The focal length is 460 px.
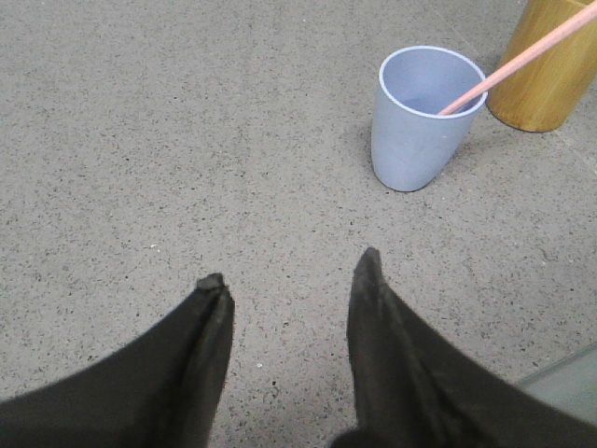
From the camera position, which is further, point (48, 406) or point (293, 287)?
point (293, 287)

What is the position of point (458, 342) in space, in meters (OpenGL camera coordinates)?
(0.114, -0.100, -0.331)

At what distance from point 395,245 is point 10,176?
0.340m

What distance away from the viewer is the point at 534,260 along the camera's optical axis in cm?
37.1

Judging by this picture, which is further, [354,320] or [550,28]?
[550,28]

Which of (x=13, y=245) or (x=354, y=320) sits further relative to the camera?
(x=13, y=245)

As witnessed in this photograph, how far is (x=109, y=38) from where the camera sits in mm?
524

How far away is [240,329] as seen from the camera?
0.333m

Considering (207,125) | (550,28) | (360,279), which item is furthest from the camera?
(207,125)

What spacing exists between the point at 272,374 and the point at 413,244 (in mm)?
153

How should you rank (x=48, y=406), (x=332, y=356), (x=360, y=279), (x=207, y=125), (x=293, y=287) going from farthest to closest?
1. (x=207, y=125)
2. (x=293, y=287)
3. (x=332, y=356)
4. (x=360, y=279)
5. (x=48, y=406)

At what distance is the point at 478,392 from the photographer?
6.9cm

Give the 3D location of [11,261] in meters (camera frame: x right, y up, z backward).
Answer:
(-0.225, -0.046, -0.360)

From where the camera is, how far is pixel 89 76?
19.17 inches

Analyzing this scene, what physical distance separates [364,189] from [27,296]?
0.281 m

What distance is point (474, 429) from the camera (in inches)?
2.40

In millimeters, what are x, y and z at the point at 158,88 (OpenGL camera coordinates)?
(-147, 120, -479)

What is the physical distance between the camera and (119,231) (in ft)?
1.240

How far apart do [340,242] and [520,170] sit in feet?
0.614

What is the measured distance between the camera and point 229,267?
1.185 feet

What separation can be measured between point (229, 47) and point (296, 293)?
30.8 cm

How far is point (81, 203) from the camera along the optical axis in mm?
394
